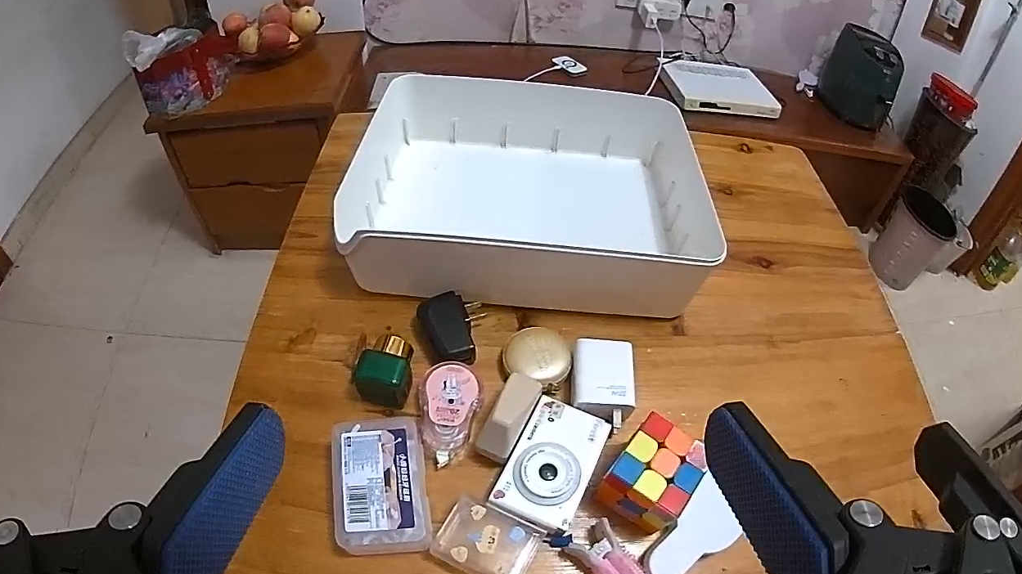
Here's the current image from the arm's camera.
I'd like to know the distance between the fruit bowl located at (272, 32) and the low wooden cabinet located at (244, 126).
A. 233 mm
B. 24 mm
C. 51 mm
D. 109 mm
A
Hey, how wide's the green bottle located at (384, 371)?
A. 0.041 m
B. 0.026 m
A
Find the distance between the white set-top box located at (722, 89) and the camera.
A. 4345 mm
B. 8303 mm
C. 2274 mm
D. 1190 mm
D
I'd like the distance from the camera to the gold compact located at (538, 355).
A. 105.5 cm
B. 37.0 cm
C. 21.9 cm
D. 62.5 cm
B
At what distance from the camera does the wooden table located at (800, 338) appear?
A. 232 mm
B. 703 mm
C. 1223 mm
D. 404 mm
D
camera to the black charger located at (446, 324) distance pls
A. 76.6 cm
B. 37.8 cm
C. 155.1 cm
B
